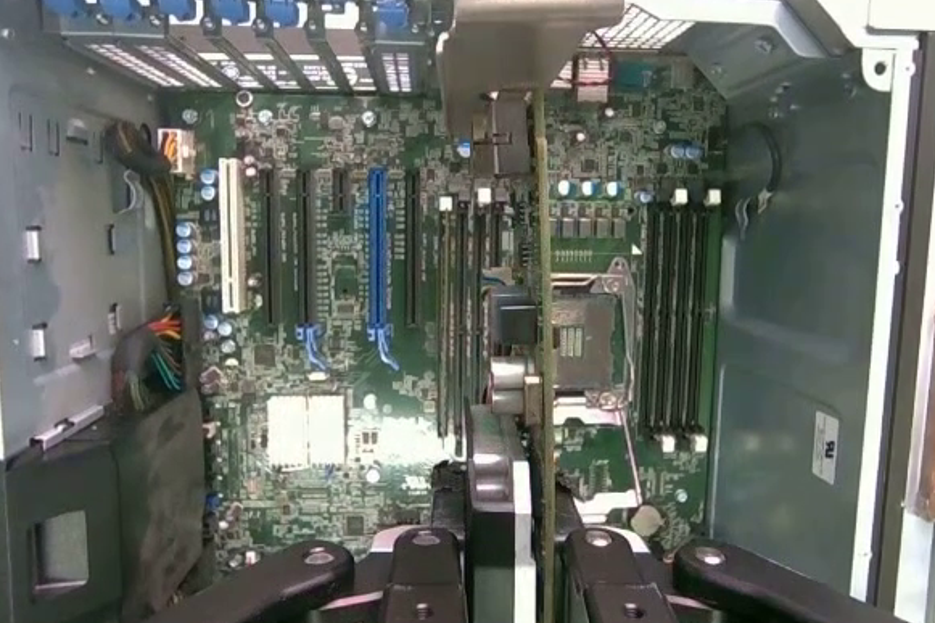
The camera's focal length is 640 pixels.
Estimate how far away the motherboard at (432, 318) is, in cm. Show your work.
Real size ~ 30.3 cm
Endpoints: (204, 334), (714, 300)
Size in pixels = sqrt((714 - 204)**2 + (334 - 300)**2) = 511 px
Depth = focal length * real size / size in pixels = 640 * 30.3 / 511 = 37.9 cm
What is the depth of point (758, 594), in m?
0.09
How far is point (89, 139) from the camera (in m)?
0.28
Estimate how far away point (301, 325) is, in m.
0.37
